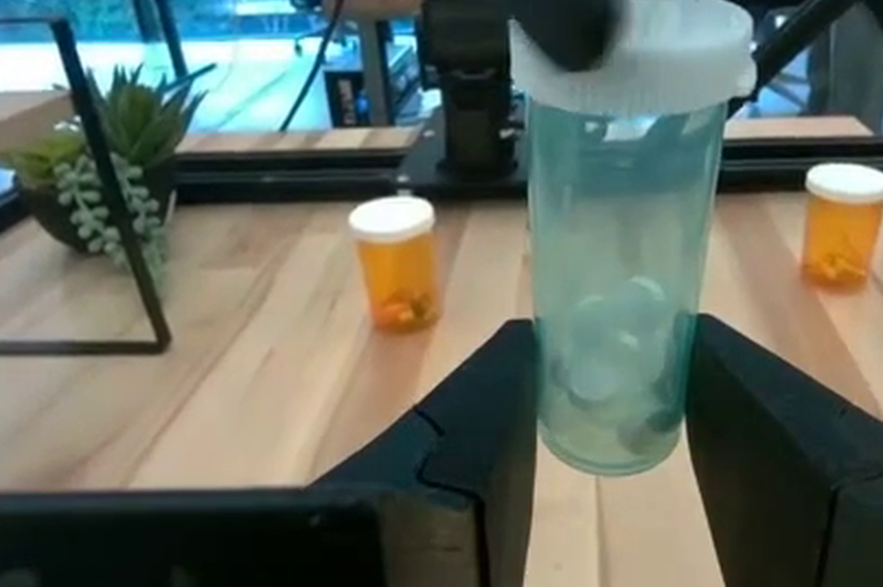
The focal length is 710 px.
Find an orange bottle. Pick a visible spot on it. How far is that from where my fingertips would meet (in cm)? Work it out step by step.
Where the fingertips would meet: pixel (605, 351), depth ≈ 11.0 cm
Orange bottle: pixel (388, 222), depth ≈ 37.9 cm
Forward = object depth - fingertip depth = 37.9 - 11.0 = 26.9 cm
Right of the fingertips ≈ -9.0 cm
Down from the fingertips ≈ -2.2 cm
Distance = √(forward² + right² + down²) = √(26.9² + (-9.0)² + (-2.2)²) = 28.5 cm
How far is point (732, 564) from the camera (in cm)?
8.2
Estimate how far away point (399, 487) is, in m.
0.059
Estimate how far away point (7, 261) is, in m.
0.493
